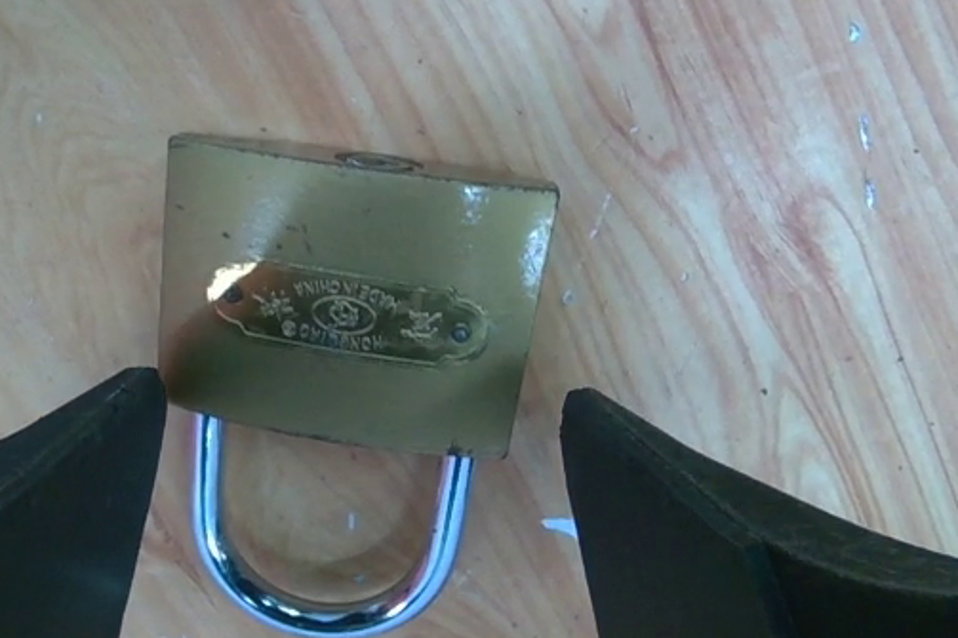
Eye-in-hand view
I need to line up with the chrome shackle at pixel x=322, y=618. How far sideways (millimetres)?
Answer: Left: 8mm.
At what distance from the camera does the chrome shackle at pixel x=322, y=618 appear?
[A] 345mm
[B] 176mm
Answer: B
